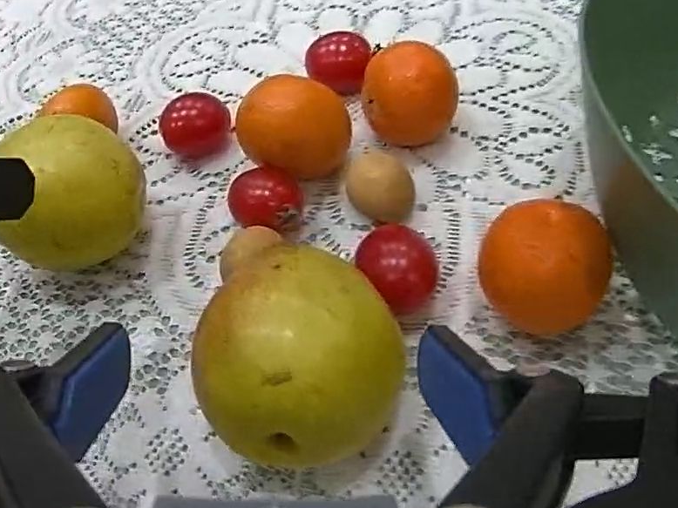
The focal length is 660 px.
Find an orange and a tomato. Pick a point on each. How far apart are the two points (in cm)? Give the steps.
Orange: at (544, 257), depth ~ 19.0 cm
Tomato: at (394, 257), depth ~ 21.5 cm
Offset across the image ~ 4.4 cm
Depth offset = 21.5 - 19.0 = 2.5 cm
Straight-line distance = sqrt(offset across the image**2 + depth offset**2) = sqrt(4.4**2 + 2.5**2) = 5.1 cm
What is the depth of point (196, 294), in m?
0.25
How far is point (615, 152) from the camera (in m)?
0.16
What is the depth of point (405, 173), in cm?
24.5
